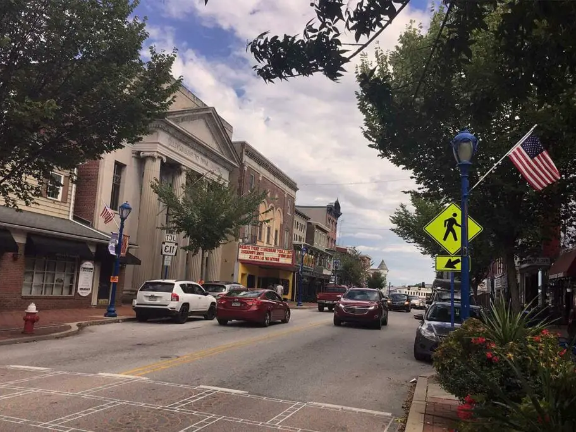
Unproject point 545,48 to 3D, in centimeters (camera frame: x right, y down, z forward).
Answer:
(248, -162, 508)

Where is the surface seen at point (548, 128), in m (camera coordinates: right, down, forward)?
(6.39, -2.14, 12.92)

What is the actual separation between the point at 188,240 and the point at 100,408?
98.1 feet

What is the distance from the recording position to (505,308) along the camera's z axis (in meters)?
6.66

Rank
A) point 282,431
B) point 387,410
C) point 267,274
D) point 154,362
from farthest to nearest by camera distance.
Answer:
point 267,274
point 154,362
point 387,410
point 282,431

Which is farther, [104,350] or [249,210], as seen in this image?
[249,210]

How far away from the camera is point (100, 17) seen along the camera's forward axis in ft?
42.9

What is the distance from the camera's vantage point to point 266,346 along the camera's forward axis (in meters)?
13.5

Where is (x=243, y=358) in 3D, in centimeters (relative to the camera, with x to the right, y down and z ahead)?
(-94, 305, 1128)

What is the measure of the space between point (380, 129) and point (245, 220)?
1441cm

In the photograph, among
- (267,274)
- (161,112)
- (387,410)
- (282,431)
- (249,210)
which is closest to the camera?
(282,431)

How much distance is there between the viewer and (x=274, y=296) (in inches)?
821

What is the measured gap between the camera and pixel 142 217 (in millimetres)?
31204

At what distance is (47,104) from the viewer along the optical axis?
1158cm

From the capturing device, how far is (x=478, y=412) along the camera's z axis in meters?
3.77

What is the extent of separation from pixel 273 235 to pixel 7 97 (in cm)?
3980

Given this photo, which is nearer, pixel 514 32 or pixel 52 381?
pixel 514 32

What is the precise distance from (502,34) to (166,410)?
575cm

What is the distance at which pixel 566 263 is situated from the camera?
69.9ft

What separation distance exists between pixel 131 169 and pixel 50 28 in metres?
18.4

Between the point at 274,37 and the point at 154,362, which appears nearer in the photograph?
the point at 274,37

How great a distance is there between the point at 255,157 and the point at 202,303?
2660 cm

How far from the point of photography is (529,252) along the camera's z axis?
21.8 m
